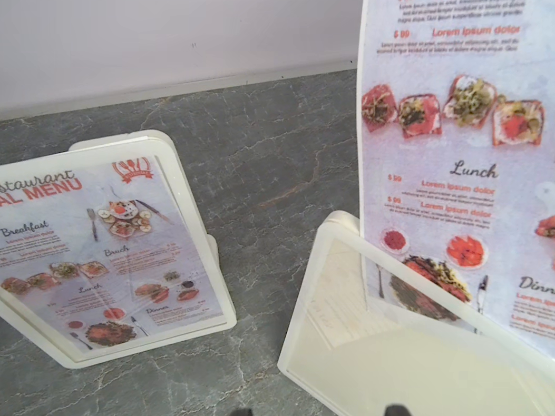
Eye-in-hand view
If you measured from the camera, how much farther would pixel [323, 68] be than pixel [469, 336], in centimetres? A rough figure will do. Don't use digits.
thirty-eight centimetres
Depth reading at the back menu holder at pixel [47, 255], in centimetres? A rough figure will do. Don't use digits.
twenty-seven centimetres
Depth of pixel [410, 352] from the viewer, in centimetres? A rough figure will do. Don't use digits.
twenty-one centimetres
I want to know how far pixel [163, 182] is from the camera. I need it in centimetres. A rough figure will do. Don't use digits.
twenty-four centimetres
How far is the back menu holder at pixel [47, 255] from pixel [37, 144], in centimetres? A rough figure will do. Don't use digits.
thirty centimetres
